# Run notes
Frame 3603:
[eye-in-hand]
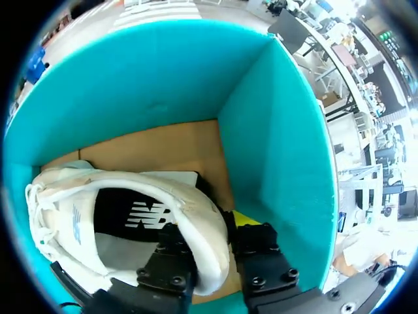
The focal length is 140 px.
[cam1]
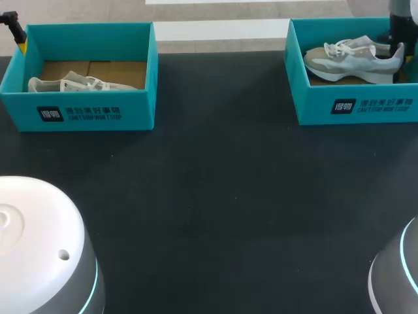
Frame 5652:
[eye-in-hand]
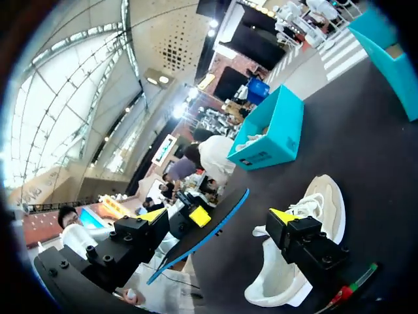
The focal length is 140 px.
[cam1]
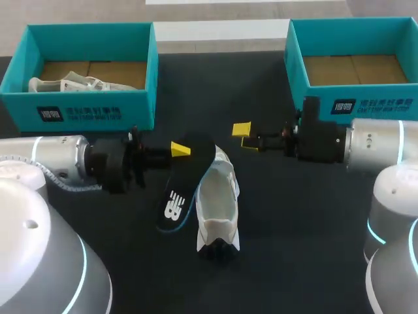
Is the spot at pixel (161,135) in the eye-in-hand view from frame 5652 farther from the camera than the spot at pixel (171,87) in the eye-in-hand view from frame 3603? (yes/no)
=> yes
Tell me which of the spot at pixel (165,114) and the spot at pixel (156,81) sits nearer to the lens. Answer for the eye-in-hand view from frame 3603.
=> spot at pixel (156,81)
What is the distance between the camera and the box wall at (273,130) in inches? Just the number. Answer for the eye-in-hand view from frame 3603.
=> 3.3
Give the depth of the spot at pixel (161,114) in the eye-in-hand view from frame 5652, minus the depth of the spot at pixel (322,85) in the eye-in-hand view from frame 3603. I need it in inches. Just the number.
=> 182.7
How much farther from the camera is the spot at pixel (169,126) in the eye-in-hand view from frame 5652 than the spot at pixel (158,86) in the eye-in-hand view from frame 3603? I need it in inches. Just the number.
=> 258.8
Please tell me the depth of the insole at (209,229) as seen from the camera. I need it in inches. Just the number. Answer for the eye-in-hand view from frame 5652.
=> 6.4
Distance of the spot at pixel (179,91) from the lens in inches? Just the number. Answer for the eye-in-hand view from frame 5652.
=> 236.1
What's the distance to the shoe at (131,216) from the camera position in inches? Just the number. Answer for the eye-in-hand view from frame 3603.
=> 4.1
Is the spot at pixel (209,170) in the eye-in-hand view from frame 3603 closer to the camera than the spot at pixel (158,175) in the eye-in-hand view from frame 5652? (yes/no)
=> yes
